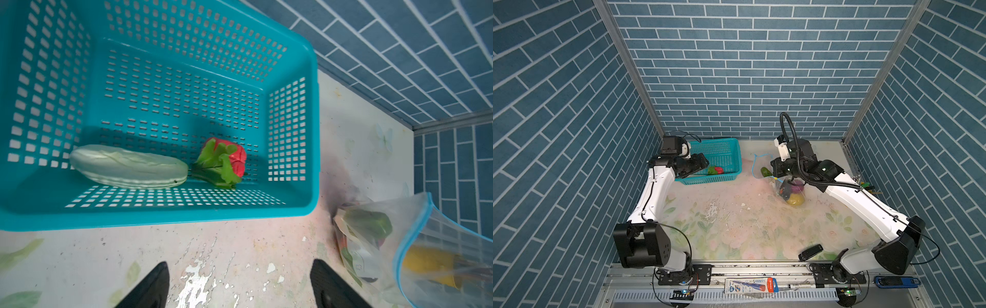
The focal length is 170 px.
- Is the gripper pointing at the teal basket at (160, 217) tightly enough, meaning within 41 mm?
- No
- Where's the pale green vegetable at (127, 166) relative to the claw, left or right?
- Left
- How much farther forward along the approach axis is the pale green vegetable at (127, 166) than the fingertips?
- ~128 mm
